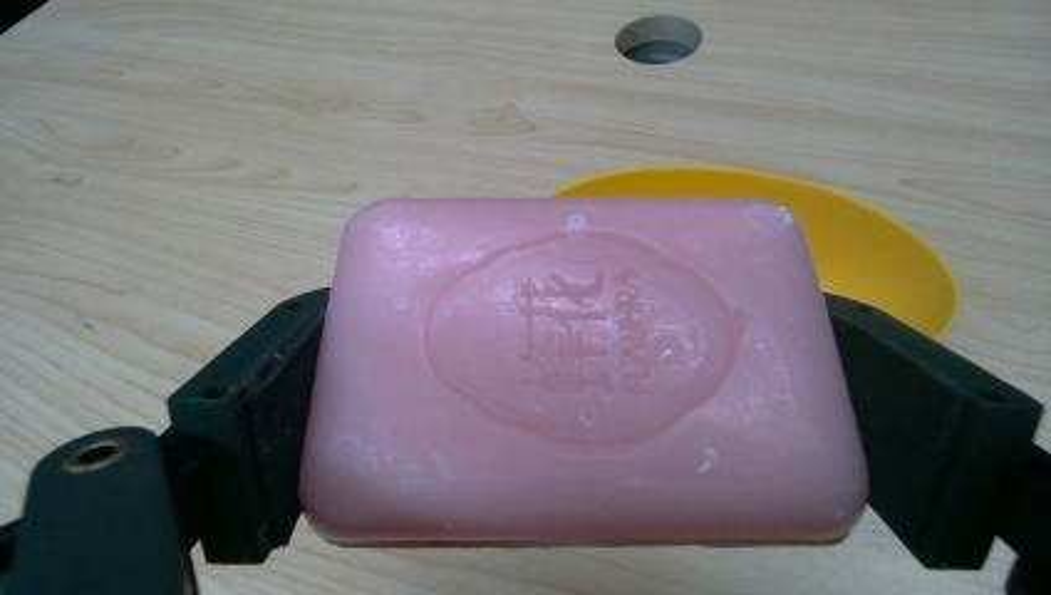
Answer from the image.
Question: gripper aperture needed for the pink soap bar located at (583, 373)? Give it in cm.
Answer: ~4.8 centimeters

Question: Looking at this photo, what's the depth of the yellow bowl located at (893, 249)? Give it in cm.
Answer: ~15.8 centimeters

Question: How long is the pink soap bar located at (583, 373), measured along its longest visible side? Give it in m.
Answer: ~0.071 meters

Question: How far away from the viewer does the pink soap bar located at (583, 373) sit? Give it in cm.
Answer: ~7.1 centimeters

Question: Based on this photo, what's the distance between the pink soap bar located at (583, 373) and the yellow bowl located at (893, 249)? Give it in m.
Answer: ~0.136 meters

